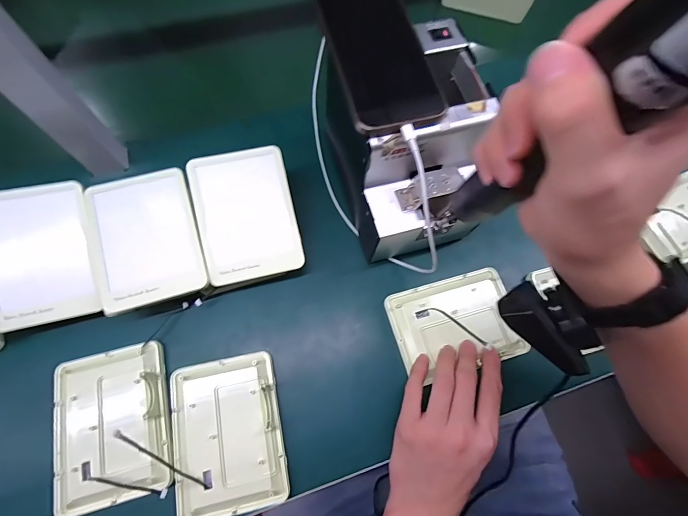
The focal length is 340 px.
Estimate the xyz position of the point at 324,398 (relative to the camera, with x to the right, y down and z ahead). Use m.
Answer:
(-0.020, 0.142, 0.338)

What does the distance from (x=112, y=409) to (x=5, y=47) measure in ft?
1.09

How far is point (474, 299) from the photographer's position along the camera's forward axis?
0.37 meters

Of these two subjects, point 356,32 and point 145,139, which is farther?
point 145,139

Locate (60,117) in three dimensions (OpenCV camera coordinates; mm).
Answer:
(-276, -137, 324)

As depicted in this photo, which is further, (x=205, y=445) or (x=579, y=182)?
(x=205, y=445)

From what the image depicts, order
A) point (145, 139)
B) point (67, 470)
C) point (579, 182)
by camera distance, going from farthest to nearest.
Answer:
point (145, 139)
point (67, 470)
point (579, 182)

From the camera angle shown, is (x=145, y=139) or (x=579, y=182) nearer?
(x=579, y=182)

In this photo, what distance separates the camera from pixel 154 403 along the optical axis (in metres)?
0.32

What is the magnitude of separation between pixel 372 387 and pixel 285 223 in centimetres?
19.4

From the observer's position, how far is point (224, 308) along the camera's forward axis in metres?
0.36

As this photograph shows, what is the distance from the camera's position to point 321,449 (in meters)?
0.32

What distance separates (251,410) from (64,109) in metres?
0.34

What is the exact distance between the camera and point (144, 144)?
440 millimetres

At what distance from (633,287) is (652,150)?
0.290 feet

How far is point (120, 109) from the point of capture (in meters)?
0.45

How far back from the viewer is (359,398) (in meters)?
0.34

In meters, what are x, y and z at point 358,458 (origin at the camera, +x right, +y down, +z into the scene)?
(0.013, 0.192, 0.320)

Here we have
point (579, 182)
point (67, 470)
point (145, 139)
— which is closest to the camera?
point (579, 182)

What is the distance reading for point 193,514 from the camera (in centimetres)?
29.0

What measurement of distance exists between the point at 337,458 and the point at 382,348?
0.371ft

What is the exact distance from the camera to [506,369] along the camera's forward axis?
0.35 m

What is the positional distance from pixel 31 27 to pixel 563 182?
85.6 centimetres
